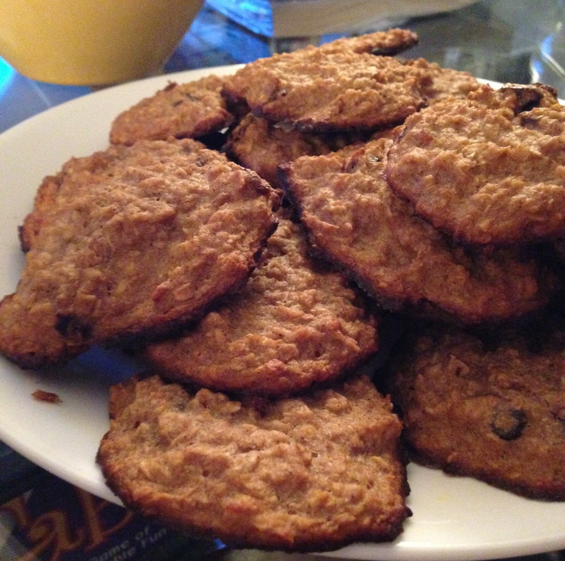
Operator: Range to the oatmeal cookie near column 258, row 464? In millimetres, please. Format: JSON
Robot: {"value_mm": 206}
Operator: how long is the oatmeal cookie near column 258, row 464 actually, not in the image
In millimetres, please. Format: JSON
Robot: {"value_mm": 75}
